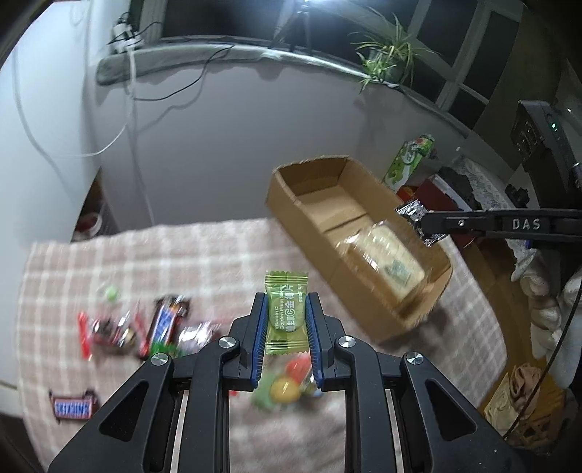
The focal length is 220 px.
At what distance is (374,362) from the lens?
65mm

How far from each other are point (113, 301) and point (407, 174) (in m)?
1.004

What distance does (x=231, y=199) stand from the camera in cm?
77.4

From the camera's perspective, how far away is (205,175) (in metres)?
0.657

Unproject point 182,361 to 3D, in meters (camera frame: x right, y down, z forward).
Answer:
(-0.039, 0.045, 0.069)

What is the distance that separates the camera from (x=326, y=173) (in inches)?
14.48

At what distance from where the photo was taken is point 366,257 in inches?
10.53

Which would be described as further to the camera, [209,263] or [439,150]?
[439,150]

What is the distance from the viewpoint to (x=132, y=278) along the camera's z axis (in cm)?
21.1

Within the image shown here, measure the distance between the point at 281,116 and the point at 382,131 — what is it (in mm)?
408

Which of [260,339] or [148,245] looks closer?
[260,339]

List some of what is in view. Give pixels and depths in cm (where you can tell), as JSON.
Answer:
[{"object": "checked cloth", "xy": [218, 251], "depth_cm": 26.3}, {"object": "clear-wrapped pale packet", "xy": [385, 262]}, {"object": "green plum candy", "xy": [286, 310], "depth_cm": 11.4}]

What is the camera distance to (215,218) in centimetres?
82.1

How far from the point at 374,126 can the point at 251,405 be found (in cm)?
85.2

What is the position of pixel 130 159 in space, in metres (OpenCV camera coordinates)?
(-0.462, -0.244, 0.510)

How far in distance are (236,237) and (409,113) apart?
817mm

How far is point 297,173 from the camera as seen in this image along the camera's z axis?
32.1 cm

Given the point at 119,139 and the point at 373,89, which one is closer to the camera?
the point at 119,139
